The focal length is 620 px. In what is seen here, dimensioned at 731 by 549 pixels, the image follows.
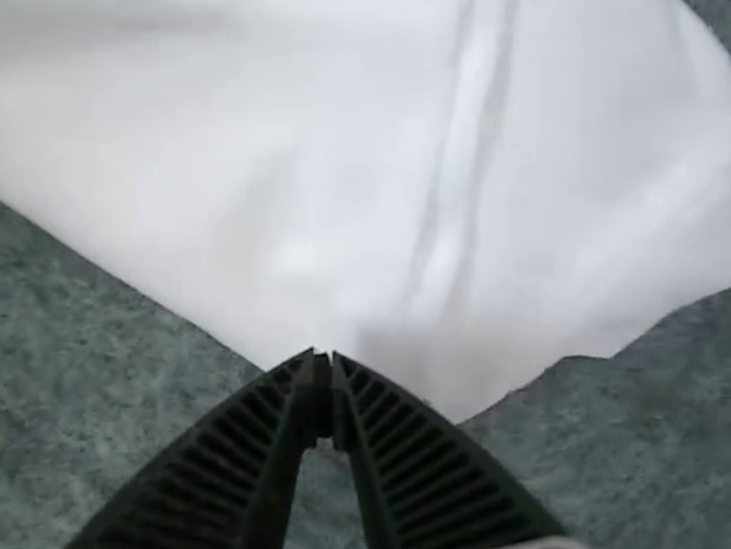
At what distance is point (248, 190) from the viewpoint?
0.478ft

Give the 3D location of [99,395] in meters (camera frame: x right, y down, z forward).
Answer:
(-0.072, 0.033, 0.170)

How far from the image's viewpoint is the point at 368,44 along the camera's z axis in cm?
13.4

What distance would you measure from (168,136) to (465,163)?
0.219ft

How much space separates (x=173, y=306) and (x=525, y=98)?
98 millimetres

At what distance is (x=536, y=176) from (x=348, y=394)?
68 mm

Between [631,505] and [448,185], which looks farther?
[631,505]

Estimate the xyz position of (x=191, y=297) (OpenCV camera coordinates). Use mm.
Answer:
(-44, 6, 157)

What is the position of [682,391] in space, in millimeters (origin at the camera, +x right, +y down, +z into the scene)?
(85, 31, 168)

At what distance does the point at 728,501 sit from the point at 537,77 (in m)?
0.140

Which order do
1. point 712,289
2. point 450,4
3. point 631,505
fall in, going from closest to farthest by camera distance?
1. point 450,4
2. point 712,289
3. point 631,505

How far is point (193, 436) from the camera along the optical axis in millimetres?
101

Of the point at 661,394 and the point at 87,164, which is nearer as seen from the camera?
the point at 87,164

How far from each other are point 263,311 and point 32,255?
57 mm

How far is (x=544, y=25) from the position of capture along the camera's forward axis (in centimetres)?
13.1

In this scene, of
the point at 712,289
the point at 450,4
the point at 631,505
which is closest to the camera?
the point at 450,4

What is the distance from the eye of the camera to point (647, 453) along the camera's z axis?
0.176m

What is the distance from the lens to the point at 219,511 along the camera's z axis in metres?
0.087

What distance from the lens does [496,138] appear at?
0.461 ft

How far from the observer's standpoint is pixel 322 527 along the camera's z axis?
19.1cm

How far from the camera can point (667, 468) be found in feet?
0.587
